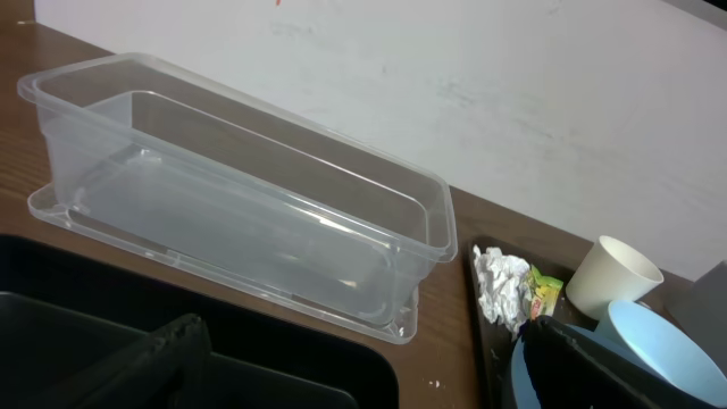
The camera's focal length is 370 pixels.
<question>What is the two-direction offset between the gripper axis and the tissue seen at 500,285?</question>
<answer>It's 5.5 inches right and 6.8 inches down in the gripper's frame.</answer>
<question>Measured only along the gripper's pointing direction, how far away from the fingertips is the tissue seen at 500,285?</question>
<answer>Something like 9.4 inches.</answer>
